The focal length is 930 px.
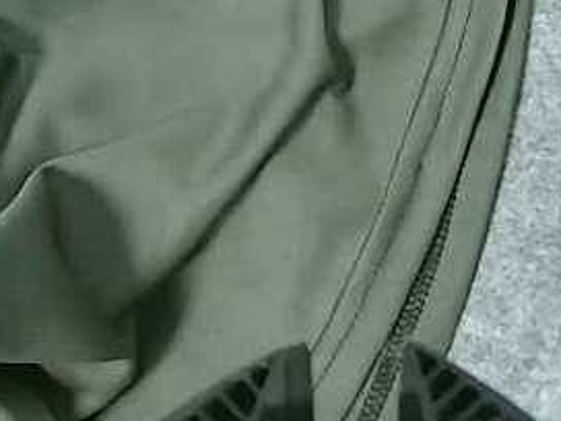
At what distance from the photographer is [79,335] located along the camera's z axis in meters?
0.26

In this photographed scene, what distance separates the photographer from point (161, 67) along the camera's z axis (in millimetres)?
285

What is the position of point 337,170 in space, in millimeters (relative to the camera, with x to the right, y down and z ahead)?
(17, -12, 276)

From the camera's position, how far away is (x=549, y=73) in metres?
0.27

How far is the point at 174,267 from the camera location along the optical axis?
28.1 centimetres

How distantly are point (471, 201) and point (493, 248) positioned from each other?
0.61 inches

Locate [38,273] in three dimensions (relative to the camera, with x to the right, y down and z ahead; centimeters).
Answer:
(-6.2, 1.6, 24.9)

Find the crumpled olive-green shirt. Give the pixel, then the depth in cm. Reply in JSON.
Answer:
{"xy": [126, 128], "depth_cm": 28.4}

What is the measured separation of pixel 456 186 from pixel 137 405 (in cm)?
11.6

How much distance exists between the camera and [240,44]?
0.913 feet

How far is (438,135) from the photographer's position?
0.27 metres

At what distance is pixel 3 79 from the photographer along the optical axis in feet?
0.93

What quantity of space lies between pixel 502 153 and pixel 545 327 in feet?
0.17

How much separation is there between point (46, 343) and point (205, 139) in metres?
0.07

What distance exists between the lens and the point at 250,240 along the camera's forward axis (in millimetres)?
282
